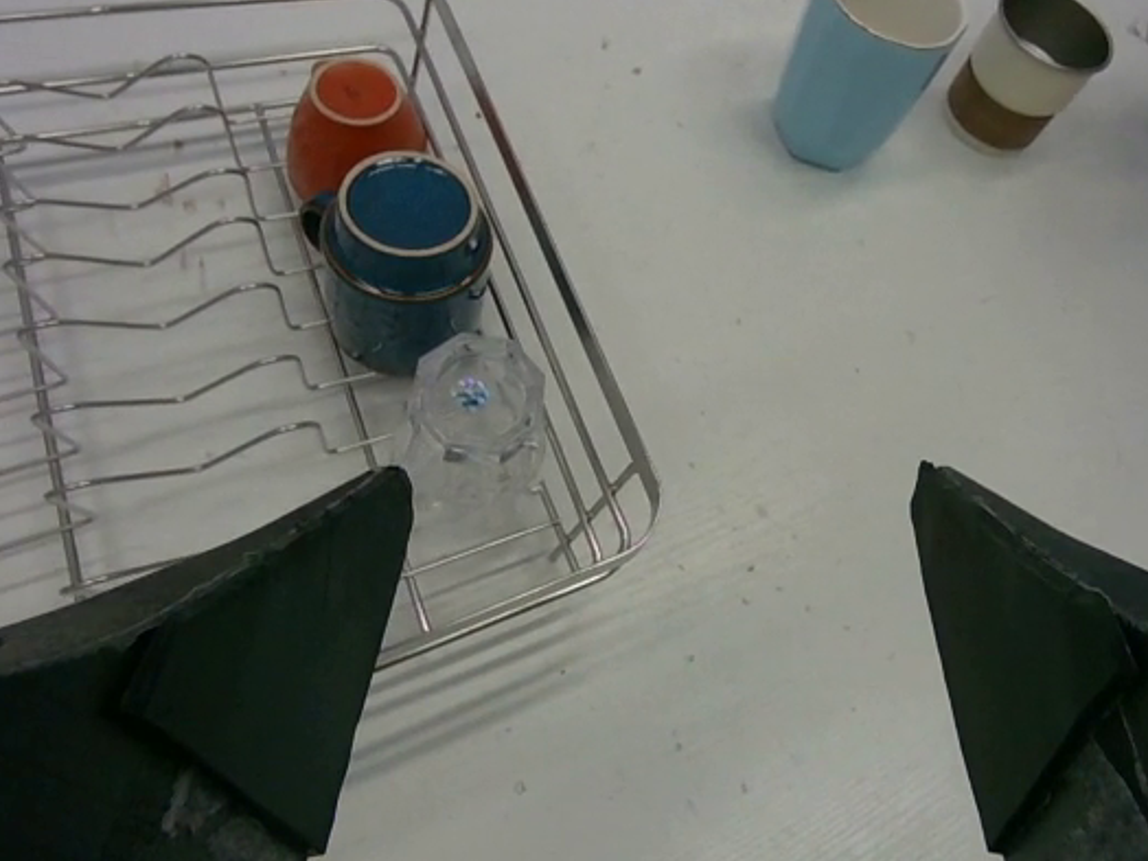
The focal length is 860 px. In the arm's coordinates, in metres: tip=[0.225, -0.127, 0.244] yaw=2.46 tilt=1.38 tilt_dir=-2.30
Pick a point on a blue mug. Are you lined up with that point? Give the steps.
Blue mug: pixel (846, 51)
Where the gripper would land if it went straight down: (541, 729)
Error right in the image ≈ 0.119 m
Error up in the image ≈ 0.315 m
Image right, in the arm's axes = (cos(yaw), sin(yaw)) = (cos(2.46), sin(2.46)) = (-0.777, 0.630)
Image up, in the arm's axes = (-sin(yaw), cos(yaw)) = (-0.630, -0.777)
Move = error right * image right + error up * image up = 0.119 * (-0.777, 0.630) + 0.315 * (-0.630, -0.777) = (-0.291, -0.170) m
Target = tip + move = (0.225, -0.127) + (-0.291, -0.170) = (-0.066, -0.297) m
Length of the move = sqrt((-0.291)^2 + (-0.170)^2) = 0.337 m
Lined up (within 0.02 m)? 0.337 >= 0.02, so no
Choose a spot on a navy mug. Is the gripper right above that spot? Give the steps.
Navy mug: pixel (404, 237)
Where the gripper would land if it went straight down: (541, 729)
Error right in the image ≈ -0.073 m
Error up in the image ≈ 0.150 m
Image right, in the arm's axes = (cos(yaw), sin(yaw)) = (cos(2.46), sin(2.46)) = (-0.777, 0.630)
Image up, in the arm's axes = (-sin(yaw), cos(yaw)) = (-0.630, -0.777)
Move = error right * image right + error up * image up = -0.073 * (-0.777, 0.630) + 0.150 * (-0.630, -0.777) = (-0.038, -0.163) m
Target = tip + move = (0.225, -0.127) + (-0.038, -0.163) = (0.187, -0.290) m
Length of the move = sqrt((-0.038)^2 + (-0.163)^2) = 0.167 m
Lined up (within 0.02 m)? 0.167 >= 0.02, so no
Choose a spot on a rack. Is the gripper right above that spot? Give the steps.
Rack: pixel (130, 347)
Where the gripper would land if it went straight down: (541, 729)
Error right in the image ≈ -0.194 m
Error up in the image ≈ 0.150 m
Image right, in the arm's axes = (cos(yaw), sin(yaw)) = (cos(2.46), sin(2.46)) = (-0.777, 0.630)
Image up, in the arm's axes = (-sin(yaw), cos(yaw)) = (-0.630, -0.777)
Move = error right * image right + error up * image up = -0.194 * (-0.777, 0.630) + 0.150 * (-0.630, -0.777) = (0.056, -0.239) m
Target = tip + move = (0.225, -0.127) + (0.056, -0.239) = (0.281, -0.366) m
Length of the move = sqrt(0.056^2 + (-0.239)^2) = 0.245 m
Lined up (within 0.02 m)? 0.245 >= 0.02, so no
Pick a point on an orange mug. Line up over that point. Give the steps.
Orange mug: pixel (353, 112)
Where the gripper would land if it went straight down: (541, 729)
Error right in the image ≈ -0.107 m
Error up in the image ≈ 0.227 m
Image right, in the arm's axes = (cos(yaw), sin(yaw)) = (cos(2.46), sin(2.46)) = (-0.777, 0.630)
Image up, in the arm's axes = (-sin(yaw), cos(yaw)) = (-0.630, -0.777)
Move = error right * image right + error up * image up = -0.107 * (-0.777, 0.630) + 0.227 * (-0.630, -0.777) = (-0.060, -0.244) m
Target = tip + move = (0.225, -0.127) + (-0.060, -0.244) = (0.165, -0.371) m
Length of the move = sqrt((-0.060)^2 + (-0.244)^2) = 0.251 m
Lined up before the move (within 0.02 m)? 0.251 >= 0.02, so no
